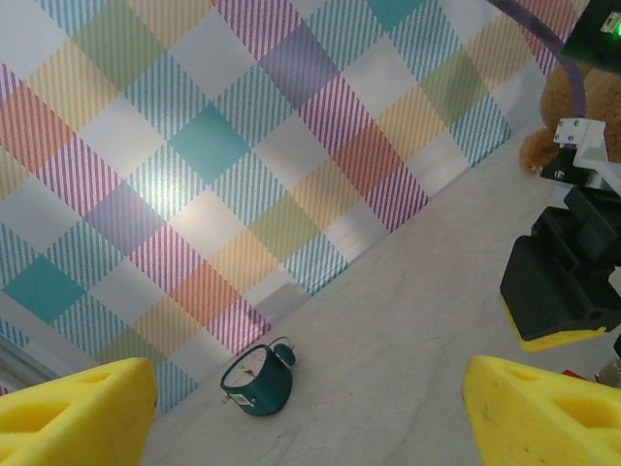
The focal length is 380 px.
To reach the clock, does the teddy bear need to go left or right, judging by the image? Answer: left
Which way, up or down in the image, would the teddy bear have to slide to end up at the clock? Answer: down
